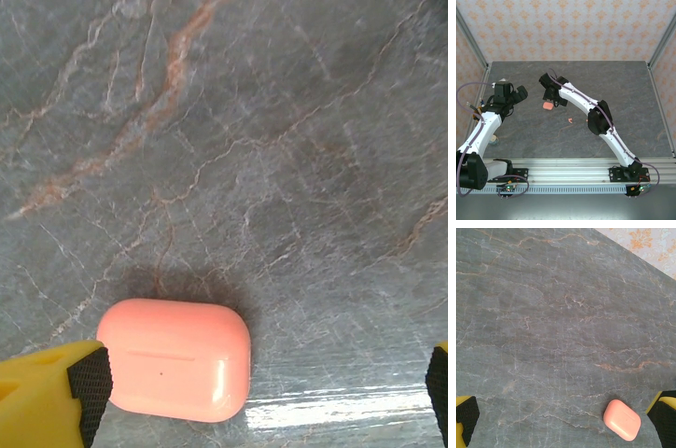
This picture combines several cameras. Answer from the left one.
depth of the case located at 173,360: 130 mm
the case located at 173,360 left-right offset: 34 mm to the left
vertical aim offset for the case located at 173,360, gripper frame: 29 mm down
